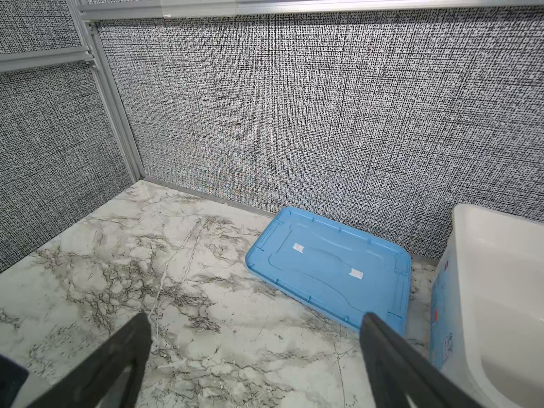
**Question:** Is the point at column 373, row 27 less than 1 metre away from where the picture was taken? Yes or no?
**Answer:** yes

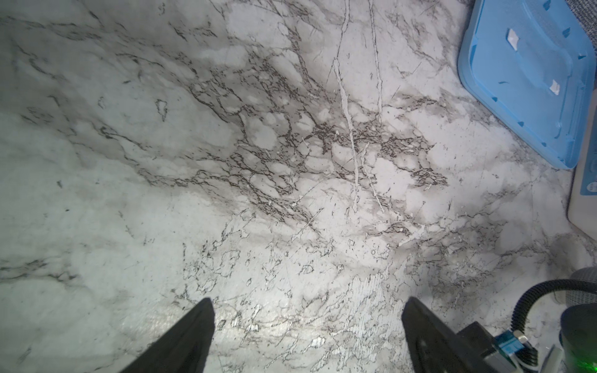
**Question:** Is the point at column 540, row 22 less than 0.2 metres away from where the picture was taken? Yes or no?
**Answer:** no

